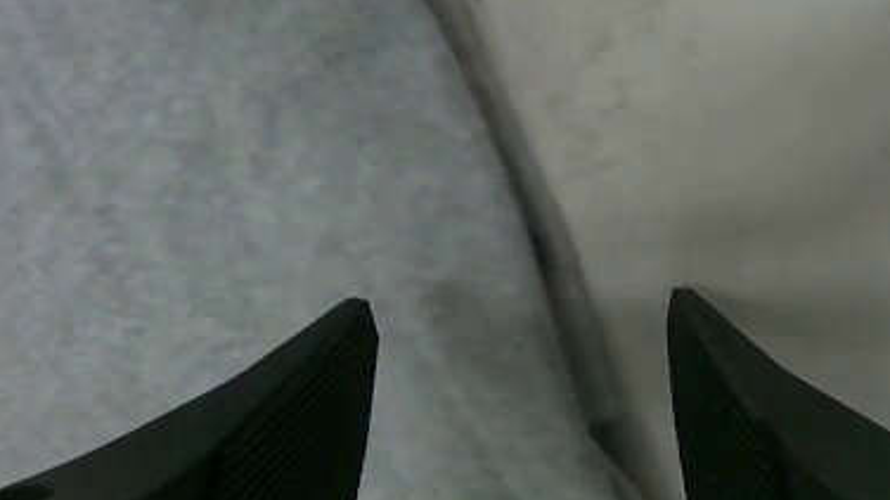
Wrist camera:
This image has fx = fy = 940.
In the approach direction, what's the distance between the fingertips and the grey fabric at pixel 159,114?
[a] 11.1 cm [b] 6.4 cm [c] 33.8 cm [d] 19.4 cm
[b] 6.4 cm
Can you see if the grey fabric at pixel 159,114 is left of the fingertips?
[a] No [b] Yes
[b] Yes
